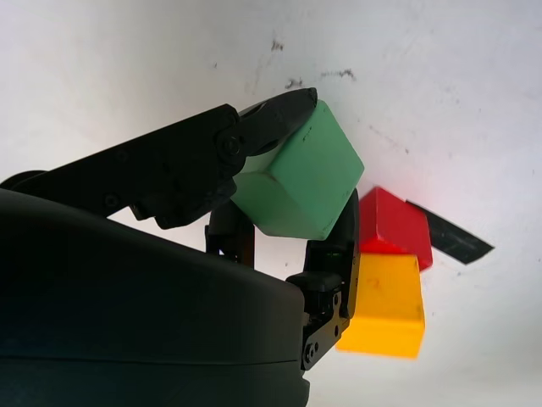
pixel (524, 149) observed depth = 195 millimetres
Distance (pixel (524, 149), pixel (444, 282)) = 146 millimetres
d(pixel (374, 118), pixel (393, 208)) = 63 millimetres
